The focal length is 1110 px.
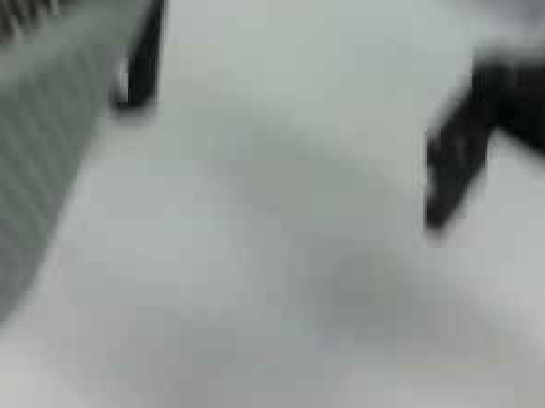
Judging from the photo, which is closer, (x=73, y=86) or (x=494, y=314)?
(x=73, y=86)

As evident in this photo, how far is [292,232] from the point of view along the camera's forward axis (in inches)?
20.90

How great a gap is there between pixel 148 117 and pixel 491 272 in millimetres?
191

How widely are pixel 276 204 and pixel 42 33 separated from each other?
28.6cm

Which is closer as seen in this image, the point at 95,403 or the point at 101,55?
the point at 101,55

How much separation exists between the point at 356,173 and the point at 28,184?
0.30 metres

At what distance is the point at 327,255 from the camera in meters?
0.53

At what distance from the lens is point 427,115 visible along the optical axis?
693 millimetres

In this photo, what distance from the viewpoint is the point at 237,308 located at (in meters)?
0.47

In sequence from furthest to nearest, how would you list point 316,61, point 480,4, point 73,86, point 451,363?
point 480,4, point 316,61, point 451,363, point 73,86

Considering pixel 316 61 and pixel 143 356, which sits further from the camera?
pixel 316 61

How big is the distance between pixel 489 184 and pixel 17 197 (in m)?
0.38

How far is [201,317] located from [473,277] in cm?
16.5

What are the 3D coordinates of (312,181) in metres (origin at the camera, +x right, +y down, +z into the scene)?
(0.021, -0.012, 0.576)

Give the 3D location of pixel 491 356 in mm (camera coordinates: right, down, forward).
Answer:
(98, 68, 510)

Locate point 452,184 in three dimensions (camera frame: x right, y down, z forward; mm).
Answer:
(66, -7, 414)

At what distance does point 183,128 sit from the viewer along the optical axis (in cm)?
57.0

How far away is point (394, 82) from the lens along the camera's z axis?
717 mm

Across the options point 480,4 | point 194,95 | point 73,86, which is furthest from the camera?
point 480,4

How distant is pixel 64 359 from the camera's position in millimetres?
405

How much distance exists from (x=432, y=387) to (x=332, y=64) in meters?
0.28

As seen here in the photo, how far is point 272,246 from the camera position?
51.5 centimetres

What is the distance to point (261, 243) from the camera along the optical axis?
514mm
